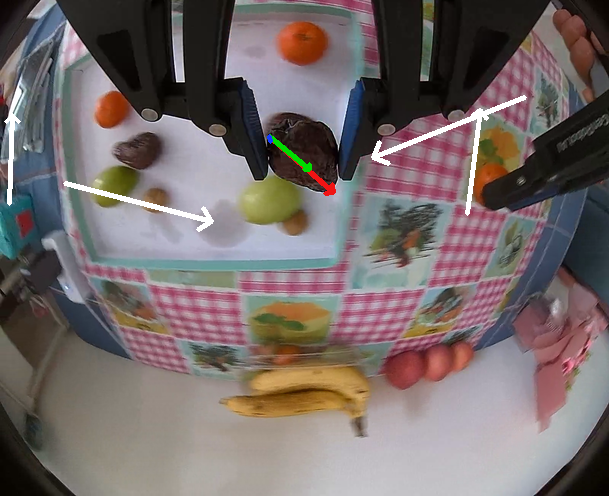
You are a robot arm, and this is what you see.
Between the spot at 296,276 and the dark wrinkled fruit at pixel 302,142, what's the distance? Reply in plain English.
Somewhere around 0.181 metres.

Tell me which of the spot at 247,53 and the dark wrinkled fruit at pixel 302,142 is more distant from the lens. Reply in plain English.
That's the spot at 247,53.

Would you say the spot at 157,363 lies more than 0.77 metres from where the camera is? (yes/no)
No.

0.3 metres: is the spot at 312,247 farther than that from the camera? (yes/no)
No.

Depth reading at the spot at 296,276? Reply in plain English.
Maybe 0.255 metres.

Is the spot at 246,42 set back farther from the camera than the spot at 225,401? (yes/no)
No.

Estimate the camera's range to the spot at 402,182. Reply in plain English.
Looks like 0.219 metres.

